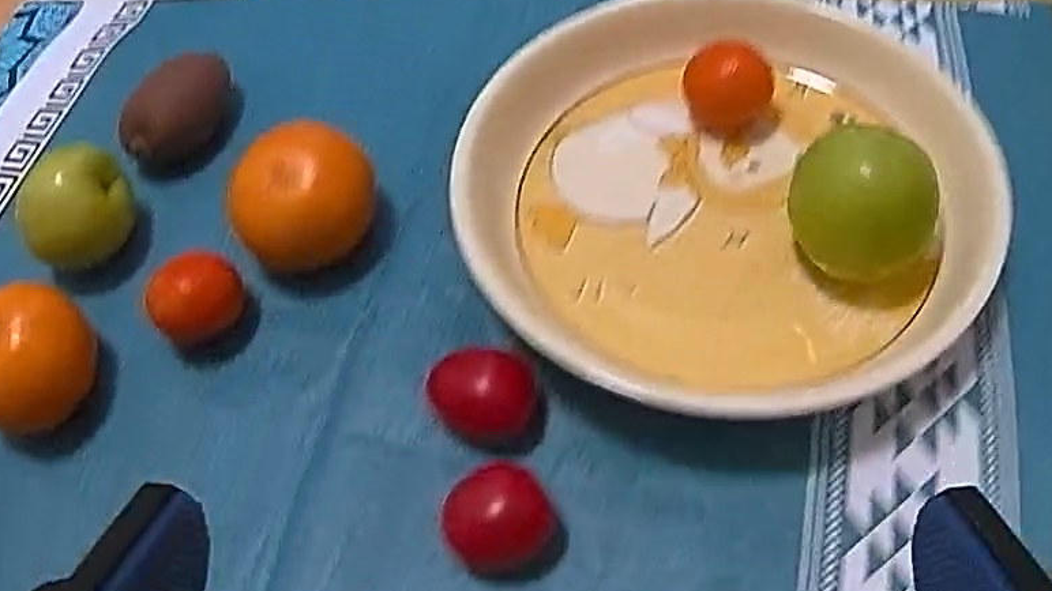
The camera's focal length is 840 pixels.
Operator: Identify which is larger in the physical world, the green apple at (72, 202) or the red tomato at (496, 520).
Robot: the green apple
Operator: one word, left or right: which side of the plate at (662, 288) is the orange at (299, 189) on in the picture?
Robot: left
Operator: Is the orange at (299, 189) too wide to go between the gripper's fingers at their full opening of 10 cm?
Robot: no
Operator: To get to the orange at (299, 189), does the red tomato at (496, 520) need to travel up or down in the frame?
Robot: up
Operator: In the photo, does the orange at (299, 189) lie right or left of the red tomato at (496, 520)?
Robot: left
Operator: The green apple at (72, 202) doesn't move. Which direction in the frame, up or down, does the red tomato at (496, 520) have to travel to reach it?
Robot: up
